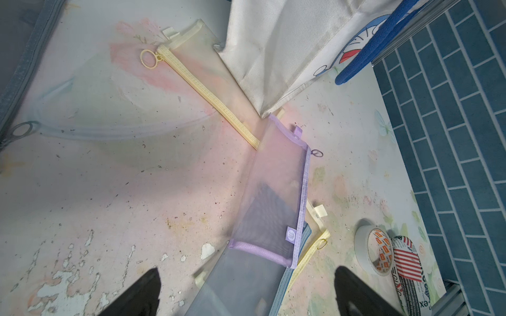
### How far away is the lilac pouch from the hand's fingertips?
22.0 centimeters

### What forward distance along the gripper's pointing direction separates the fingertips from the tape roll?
19.3 centimeters

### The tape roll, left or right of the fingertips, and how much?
right: 28.6 centimeters

